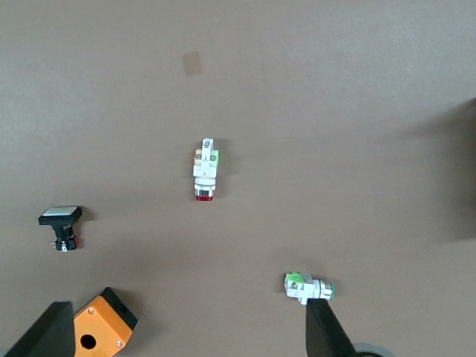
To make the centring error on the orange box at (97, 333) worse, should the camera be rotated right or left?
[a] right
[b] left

[a]

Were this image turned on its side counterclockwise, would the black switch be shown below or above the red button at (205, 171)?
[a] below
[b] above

[a]

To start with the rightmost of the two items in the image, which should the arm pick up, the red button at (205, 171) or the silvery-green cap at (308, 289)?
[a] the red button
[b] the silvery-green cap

[b]

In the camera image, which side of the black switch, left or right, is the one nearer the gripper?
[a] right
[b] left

[a]

